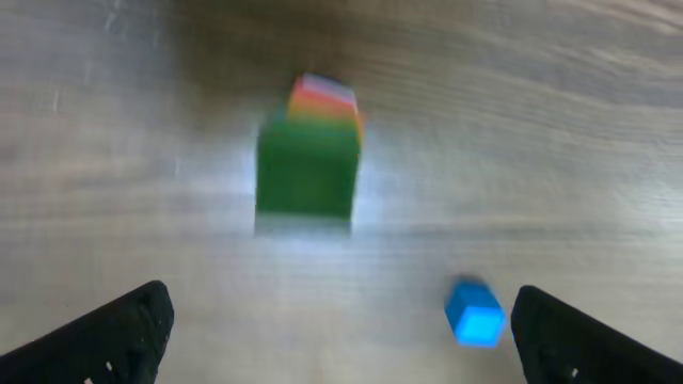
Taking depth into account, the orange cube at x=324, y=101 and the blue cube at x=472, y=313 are 6.3 inches apart.
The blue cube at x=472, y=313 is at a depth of 8.6 inches.
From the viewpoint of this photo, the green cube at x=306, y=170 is 4.4 inches away.
